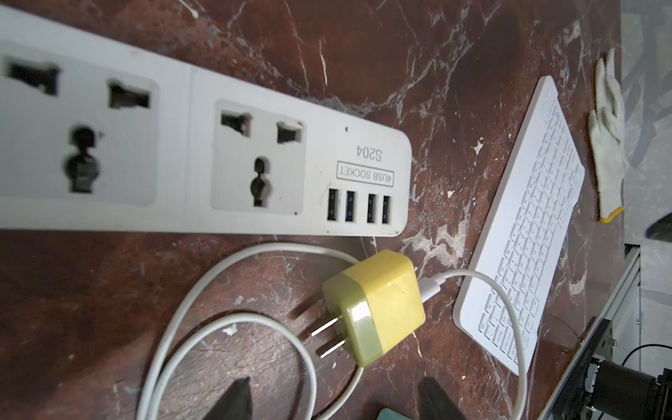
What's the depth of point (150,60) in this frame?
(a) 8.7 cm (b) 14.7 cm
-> a
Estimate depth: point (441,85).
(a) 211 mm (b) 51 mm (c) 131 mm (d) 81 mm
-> a
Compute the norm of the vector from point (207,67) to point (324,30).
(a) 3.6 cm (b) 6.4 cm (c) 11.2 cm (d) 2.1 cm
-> b
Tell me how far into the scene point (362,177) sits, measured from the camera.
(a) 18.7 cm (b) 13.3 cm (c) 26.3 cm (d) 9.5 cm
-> b
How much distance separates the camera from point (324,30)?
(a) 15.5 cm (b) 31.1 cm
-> a
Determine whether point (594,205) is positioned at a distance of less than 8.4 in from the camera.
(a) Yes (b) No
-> b
